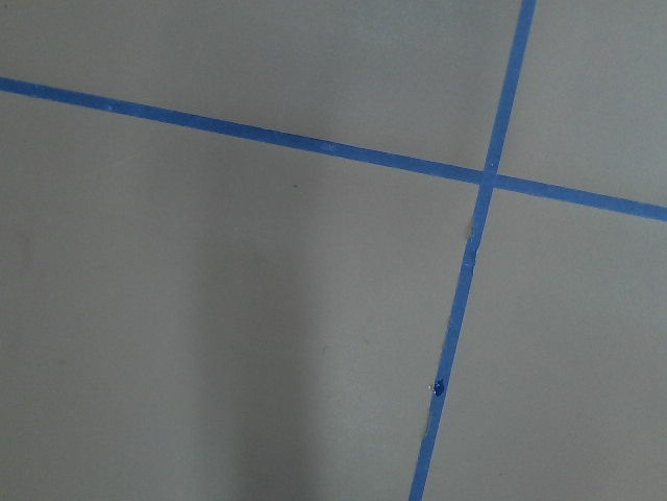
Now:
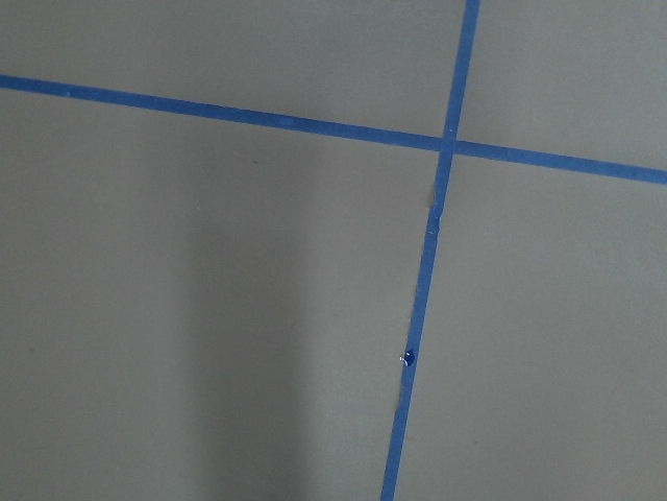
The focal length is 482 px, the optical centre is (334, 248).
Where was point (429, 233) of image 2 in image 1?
[465, 265]
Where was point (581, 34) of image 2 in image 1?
[627, 75]
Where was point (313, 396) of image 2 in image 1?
[340, 421]
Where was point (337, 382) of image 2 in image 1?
[364, 408]
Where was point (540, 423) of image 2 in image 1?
[565, 458]
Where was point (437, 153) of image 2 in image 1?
[477, 186]
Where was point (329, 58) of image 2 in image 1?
[374, 87]
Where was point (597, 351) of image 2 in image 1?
[626, 390]
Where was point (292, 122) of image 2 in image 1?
[333, 148]
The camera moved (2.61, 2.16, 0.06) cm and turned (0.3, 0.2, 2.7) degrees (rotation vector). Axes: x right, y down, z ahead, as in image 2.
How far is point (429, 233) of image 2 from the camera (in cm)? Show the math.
Same point in image 1: (465, 265)
Lens distortion: small
Corrected for the turn = (465, 265) rotated by (-0.3, -0.2, -2.7) degrees = (464, 261)
Disparity in x = 464 − 429 = 35 px
Pixels from centre = 464 − 334 = 130 px
Depth = (focal length × move right − pixels from centre × move ahead) ÷ disparity = (482 × 2.61 − 130 × 0.06) ÷ 35 = (1258.02 − 7.8) ÷ 35 = 1250.22 ÷ 35 = 35.7 cm
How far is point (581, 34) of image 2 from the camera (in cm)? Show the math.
Same point in image 1: (627, 75)
Lens distortion: small
Corrected for the turn = (627, 75) rotated by (-0.3, -0.2, -2.7) degrees = (616, 65)
Disparity in x = 616 − 581 = 35 px
Pixels from centre = 616 − 334 = 282 px
Depth = (focal length × move right − pixels from centre × move ahead) ÷ disparity = (482 × 2.61 − 282 × 0.06) ÷ 35 = (1258.02 − 16.92) ÷ 35 = 1241.1 ÷ 35 = 35.5 cm
